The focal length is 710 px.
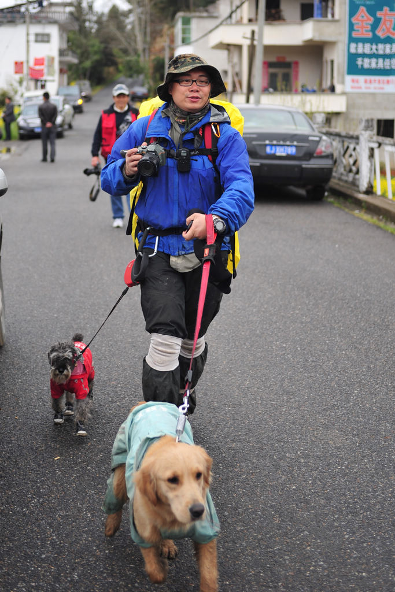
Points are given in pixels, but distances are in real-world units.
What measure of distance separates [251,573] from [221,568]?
13cm

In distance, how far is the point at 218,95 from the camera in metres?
3.77

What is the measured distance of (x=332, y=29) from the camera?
40312 millimetres

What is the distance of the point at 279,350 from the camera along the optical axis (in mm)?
5727

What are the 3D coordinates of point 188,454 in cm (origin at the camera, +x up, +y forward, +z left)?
(-56, 250, 3)

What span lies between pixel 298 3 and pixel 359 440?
47.3 m

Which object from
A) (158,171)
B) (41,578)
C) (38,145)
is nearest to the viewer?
(41,578)

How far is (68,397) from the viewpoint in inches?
175

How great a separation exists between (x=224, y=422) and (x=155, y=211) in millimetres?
1537

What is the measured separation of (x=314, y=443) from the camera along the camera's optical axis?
4137 millimetres

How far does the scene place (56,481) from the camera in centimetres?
368

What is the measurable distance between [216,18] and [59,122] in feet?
100

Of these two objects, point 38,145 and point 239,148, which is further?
point 38,145

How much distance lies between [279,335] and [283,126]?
8350mm

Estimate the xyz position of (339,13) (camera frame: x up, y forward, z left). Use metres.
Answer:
(16.15, 40.56, -8.13)

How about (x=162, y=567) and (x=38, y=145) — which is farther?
(x=38, y=145)

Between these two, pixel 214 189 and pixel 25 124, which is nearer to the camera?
pixel 214 189

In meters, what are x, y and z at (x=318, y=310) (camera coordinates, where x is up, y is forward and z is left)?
(-0.14, 6.82, -1.16)

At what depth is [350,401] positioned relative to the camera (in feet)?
15.5

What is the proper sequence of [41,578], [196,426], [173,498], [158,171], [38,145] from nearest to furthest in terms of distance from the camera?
[173,498] < [41,578] < [158,171] < [196,426] < [38,145]

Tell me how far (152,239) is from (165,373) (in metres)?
0.68

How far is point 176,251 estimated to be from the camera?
3.54 m

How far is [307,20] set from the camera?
135 feet
